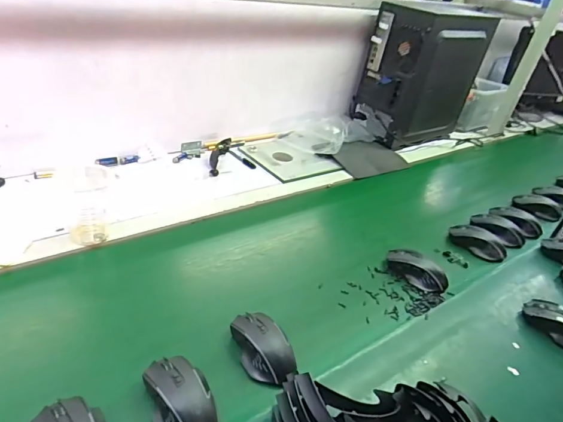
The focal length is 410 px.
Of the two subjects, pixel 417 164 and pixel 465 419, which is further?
pixel 417 164

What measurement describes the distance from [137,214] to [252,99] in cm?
54.1

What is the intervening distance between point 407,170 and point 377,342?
0.716m

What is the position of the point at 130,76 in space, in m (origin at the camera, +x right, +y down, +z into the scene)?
(-0.332, -0.295, 0.887)

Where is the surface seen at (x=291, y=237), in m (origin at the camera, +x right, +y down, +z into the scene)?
(0.018, 0.053, 0.850)

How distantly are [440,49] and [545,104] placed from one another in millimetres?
1064

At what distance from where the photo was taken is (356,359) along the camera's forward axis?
608mm

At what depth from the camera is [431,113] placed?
1326 mm

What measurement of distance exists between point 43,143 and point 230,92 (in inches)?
19.22

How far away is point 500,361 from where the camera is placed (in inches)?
26.47

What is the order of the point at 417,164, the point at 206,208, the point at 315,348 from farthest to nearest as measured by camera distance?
the point at 417,164 → the point at 206,208 → the point at 315,348

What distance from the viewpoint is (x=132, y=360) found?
0.775 meters

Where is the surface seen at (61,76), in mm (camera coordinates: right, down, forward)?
(-439, -269, 793)

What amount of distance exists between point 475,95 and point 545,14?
301 millimetres

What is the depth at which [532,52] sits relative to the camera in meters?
1.462

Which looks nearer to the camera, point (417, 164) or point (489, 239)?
point (489, 239)

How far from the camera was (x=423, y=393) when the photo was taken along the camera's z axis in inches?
21.33

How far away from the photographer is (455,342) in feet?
2.242

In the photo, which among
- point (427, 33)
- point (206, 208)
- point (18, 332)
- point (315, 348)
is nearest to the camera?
point (315, 348)

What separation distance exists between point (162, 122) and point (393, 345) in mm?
720

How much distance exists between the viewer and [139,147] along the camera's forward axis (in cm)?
98.1

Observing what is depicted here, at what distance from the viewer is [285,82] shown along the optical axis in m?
1.228
